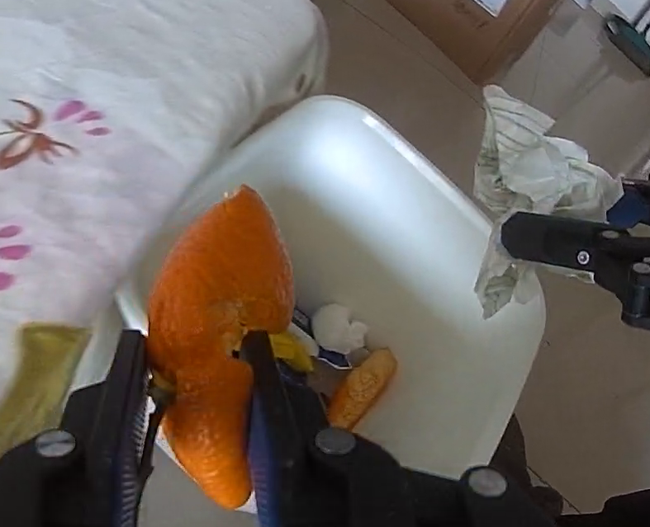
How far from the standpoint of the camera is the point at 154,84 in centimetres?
20.8

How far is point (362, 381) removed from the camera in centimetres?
46.0

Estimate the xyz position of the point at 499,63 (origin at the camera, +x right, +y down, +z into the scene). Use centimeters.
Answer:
(40.0, -41.3, 100.3)

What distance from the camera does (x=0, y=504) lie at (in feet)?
0.181

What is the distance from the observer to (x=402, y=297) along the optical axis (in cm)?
41.6

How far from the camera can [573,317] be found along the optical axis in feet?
2.609

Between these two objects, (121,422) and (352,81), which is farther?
(352,81)

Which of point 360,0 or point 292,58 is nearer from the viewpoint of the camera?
point 292,58

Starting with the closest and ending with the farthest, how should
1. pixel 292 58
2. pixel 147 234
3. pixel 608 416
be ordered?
1. pixel 147 234
2. pixel 292 58
3. pixel 608 416

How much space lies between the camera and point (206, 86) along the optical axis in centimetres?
22.0

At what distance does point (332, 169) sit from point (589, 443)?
644 millimetres

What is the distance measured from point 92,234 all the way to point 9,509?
12.3cm

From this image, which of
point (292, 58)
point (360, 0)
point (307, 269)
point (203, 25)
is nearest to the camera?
point (203, 25)

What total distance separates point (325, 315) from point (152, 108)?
0.292m

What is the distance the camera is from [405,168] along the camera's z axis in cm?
34.6

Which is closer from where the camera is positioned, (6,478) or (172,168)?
(6,478)

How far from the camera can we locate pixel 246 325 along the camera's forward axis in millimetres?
110

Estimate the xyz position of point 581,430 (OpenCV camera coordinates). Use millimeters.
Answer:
(416, 261, 697)

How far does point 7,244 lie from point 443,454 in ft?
0.861

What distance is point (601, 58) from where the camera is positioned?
1.654 meters

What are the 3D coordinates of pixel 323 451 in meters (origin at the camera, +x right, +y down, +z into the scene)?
(0.001, 0.031, 0.081)

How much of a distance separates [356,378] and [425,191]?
0.638 feet

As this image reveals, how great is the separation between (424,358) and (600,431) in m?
0.516
